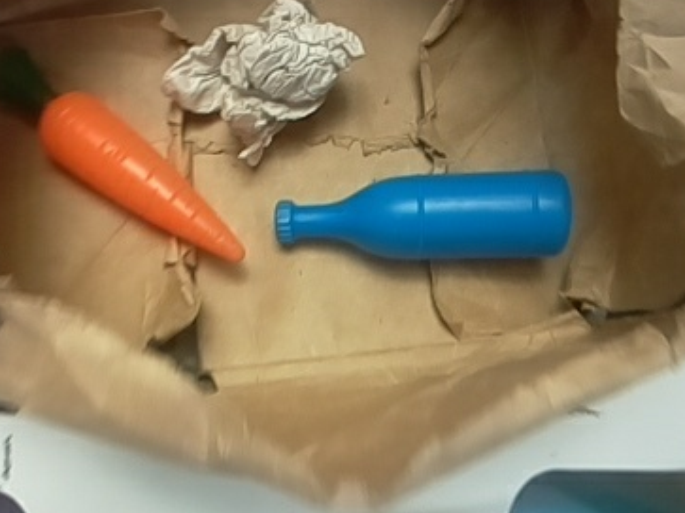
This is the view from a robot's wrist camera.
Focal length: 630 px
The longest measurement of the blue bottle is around 0.11 m.
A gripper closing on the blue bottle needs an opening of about 0.03 m.
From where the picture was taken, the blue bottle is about 0.23 m away.
